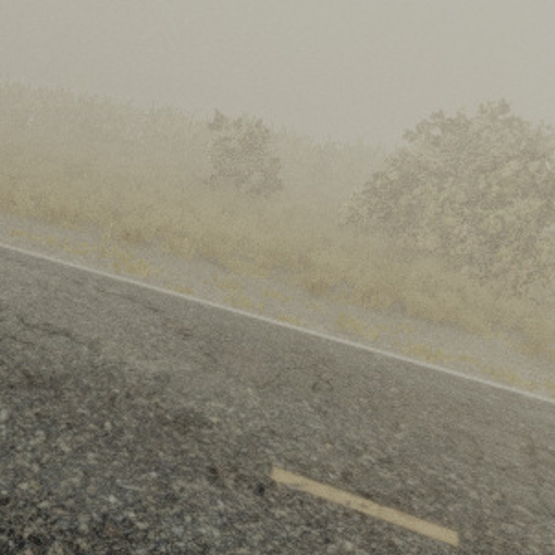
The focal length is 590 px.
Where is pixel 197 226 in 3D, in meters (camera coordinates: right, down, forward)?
(-1.74, -1.06, 12.26)

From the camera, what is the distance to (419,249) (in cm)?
1364

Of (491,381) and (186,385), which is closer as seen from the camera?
(186,385)

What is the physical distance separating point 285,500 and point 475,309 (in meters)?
7.43

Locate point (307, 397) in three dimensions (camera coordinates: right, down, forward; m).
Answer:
(0.28, 1.31, 6.53)

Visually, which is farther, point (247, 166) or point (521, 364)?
point (247, 166)

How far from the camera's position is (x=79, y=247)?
1036cm

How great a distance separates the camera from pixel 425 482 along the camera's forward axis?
556 centimetres

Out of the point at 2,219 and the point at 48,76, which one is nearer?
the point at 2,219

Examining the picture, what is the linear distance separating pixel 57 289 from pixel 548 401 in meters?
6.58

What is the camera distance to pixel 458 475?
582 cm

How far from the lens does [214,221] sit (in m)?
13.0

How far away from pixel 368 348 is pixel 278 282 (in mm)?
2843

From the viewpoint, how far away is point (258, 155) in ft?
56.7

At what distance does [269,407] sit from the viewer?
20.1ft

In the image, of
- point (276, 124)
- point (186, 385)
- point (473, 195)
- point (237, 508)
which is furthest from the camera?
point (276, 124)

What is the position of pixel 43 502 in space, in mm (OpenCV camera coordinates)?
(-1731, 1663, 4082)

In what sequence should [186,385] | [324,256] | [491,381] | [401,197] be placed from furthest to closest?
1. [401,197]
2. [324,256]
3. [491,381]
4. [186,385]

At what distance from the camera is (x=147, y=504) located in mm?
4355

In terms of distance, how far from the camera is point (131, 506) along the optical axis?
14.1ft

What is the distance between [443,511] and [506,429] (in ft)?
6.97
